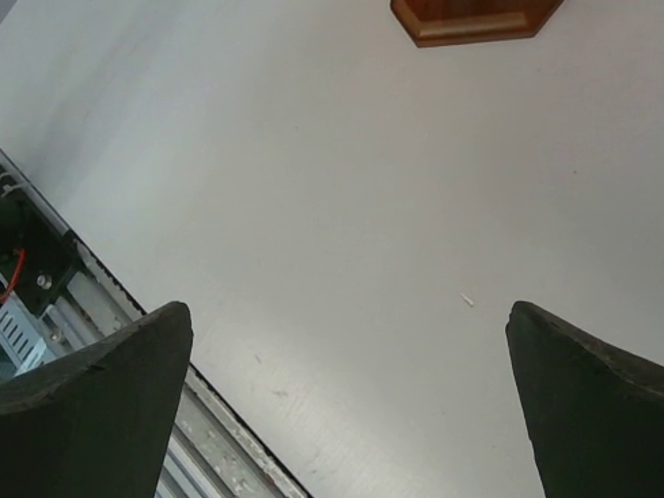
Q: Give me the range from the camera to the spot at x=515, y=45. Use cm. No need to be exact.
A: 39 cm
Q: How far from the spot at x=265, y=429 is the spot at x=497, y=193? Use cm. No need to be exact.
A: 24 cm
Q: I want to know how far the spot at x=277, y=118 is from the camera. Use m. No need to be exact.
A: 0.46 m
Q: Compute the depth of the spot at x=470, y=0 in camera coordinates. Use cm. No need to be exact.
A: 40 cm
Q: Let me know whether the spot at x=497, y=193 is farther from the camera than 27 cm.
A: Yes
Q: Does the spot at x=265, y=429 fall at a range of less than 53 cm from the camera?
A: Yes
